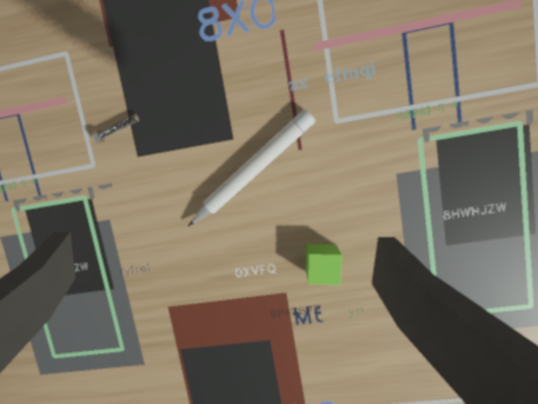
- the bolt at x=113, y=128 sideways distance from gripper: 0.069m left
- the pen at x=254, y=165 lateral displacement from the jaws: 0.019m right
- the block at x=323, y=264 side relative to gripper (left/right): right
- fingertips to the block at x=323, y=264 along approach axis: 0.097m
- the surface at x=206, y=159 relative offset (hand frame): 0.010m left, 0.000m up, 0.131m forward
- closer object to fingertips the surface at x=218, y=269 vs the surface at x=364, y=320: the surface at x=218, y=269
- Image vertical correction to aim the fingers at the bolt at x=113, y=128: up
